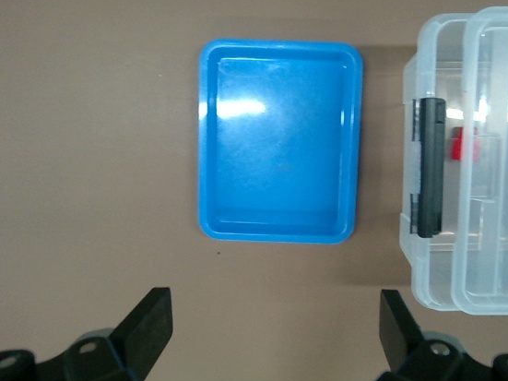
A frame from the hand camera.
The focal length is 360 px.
**In the photo, is the blue tray located at (279, 140) further right or further left than the latch? Answer in JSON.**
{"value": "left"}

**Does the width of the blue tray located at (279, 140) fall short of 600 millimeters? Answer in JSON.**
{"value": true}

